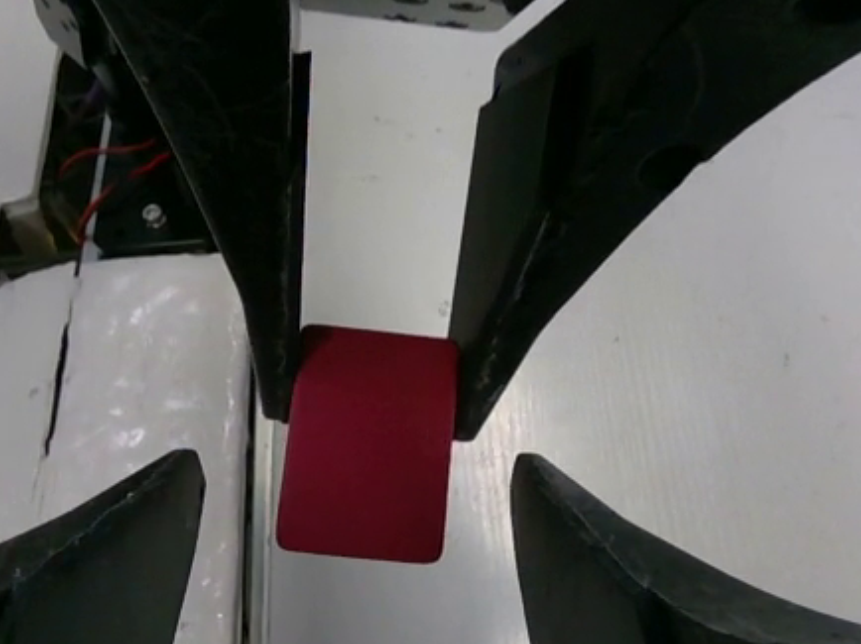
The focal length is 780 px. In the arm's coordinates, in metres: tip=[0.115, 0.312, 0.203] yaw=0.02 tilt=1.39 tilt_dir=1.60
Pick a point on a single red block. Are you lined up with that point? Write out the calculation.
Single red block: at (366, 440)
Spot straight below the gripper: (351, 470)
Offset right in the picture ~ 0.003 m
Offset up in the picture ~ 0.000 m
Picture right, in the arm's axes = (cos(yaw), sin(yaw)) = (cos(0.02), sin(0.02)) = (1.000, 0.020)
Picture up, in the arm's axes = (-sin(yaw), cos(yaw)) = (-0.020, 1.000)
Move = offset right * picture right + offset up * picture up = 0.003 * (1.000, 0.020) + 0.000 * (-0.020, 1.000) = (0.003, 0.000) m
Target = tip + move = (0.115, 0.312) + (0.003, 0.000) = (0.118, 0.312) m
Distance to move = sqrt(0.003**2 + 0.000**2) = 0.003 m
Lined up (within 0.02 m)? 0.003 < 0.02, so yes
